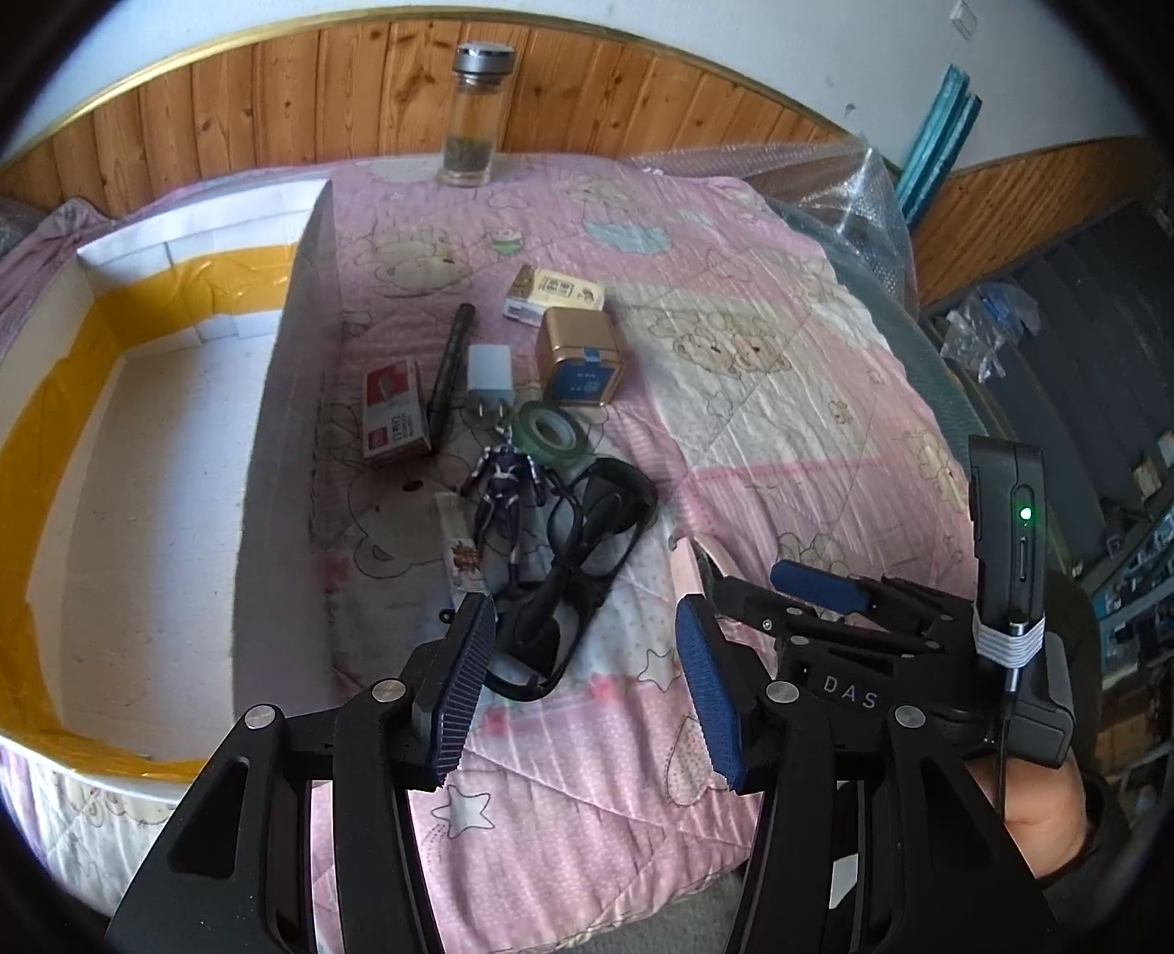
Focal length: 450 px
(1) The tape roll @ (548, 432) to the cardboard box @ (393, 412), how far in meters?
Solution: 0.095m
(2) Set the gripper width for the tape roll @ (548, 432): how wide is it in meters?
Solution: 0.049m
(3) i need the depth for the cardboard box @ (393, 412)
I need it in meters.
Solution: 0.246m
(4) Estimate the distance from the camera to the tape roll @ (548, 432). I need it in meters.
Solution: 0.278m
